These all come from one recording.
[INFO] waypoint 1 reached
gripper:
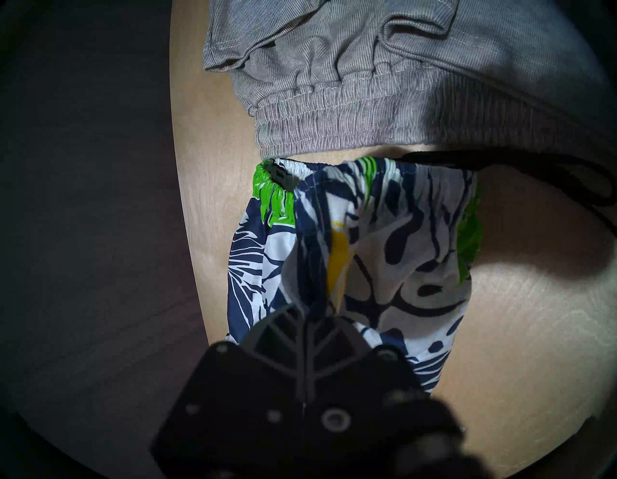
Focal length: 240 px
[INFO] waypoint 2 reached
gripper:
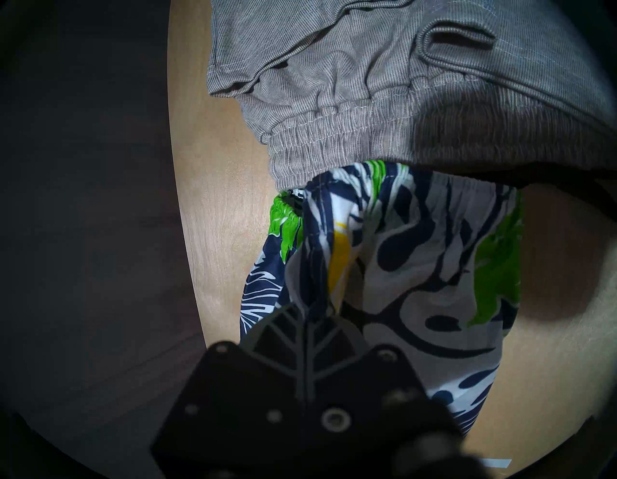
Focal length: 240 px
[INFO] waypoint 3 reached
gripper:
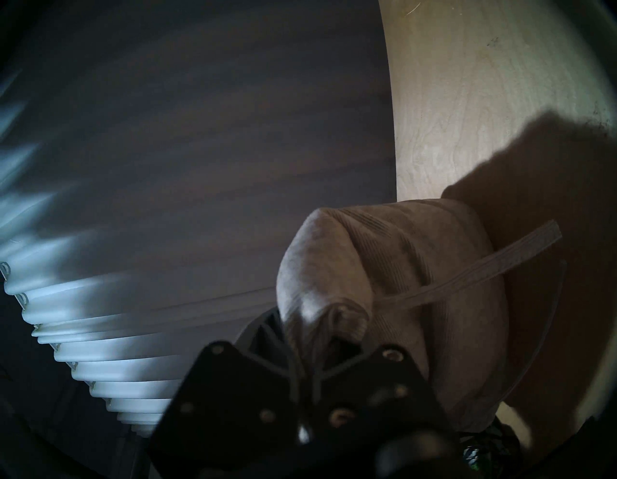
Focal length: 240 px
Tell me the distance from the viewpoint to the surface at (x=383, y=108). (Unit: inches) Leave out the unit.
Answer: 30.9
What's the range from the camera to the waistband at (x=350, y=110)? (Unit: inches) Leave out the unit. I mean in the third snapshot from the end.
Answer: 5.8
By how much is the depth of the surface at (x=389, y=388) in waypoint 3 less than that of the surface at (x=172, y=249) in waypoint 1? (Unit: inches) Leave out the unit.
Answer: 30.5
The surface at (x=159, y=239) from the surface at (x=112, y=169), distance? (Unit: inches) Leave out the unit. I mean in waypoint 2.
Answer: 10.3
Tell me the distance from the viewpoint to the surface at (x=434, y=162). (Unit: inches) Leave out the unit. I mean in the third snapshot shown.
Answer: 10.3
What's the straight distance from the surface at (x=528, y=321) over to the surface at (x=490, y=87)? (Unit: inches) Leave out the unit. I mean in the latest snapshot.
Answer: 7.6
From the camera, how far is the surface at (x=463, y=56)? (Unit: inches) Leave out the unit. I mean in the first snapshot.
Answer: 3.8
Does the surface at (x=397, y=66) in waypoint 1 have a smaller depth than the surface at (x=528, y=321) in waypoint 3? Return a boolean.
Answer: True
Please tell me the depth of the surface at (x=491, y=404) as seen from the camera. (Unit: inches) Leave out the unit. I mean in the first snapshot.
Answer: 6.0
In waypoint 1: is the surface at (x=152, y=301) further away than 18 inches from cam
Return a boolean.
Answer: True
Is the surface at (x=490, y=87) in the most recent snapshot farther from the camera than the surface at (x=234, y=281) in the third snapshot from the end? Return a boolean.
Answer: False
